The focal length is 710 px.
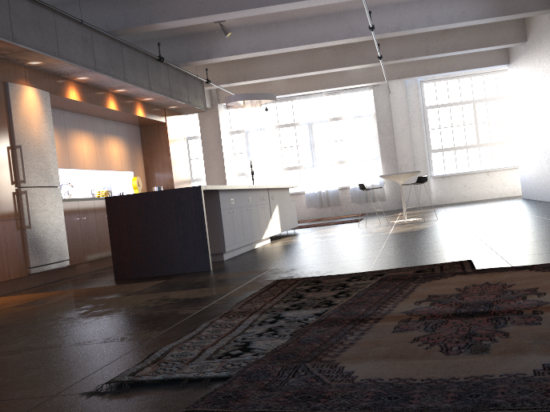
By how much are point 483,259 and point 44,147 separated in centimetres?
579

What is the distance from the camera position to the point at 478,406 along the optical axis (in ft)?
6.77

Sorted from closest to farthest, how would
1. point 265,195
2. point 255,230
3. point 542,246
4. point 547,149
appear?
point 542,246
point 255,230
point 265,195
point 547,149

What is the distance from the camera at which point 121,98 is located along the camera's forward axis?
11.8 meters

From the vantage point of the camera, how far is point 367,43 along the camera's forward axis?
51.2 feet

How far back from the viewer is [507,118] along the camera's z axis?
20690 millimetres

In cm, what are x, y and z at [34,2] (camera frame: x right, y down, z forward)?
(-278, -237, 841)

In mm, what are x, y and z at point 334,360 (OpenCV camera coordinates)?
(239, 620, 2839)

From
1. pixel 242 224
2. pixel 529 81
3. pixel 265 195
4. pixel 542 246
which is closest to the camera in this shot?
pixel 542 246

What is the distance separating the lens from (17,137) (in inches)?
337

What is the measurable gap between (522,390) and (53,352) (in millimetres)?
2753

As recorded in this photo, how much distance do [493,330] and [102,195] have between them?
9456 mm

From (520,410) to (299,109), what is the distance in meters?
19.9

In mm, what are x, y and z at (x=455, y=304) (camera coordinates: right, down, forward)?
(972, 532, 3773)

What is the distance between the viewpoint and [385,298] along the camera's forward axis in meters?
4.24

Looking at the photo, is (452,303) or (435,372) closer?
(435,372)

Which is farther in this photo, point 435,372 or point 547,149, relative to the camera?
point 547,149

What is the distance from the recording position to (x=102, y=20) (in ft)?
34.9

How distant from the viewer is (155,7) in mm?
10477

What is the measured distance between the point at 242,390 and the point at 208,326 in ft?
4.95

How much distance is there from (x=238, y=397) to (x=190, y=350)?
98 cm

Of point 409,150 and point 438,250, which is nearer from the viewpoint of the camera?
point 438,250

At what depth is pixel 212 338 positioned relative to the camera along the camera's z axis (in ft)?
12.1
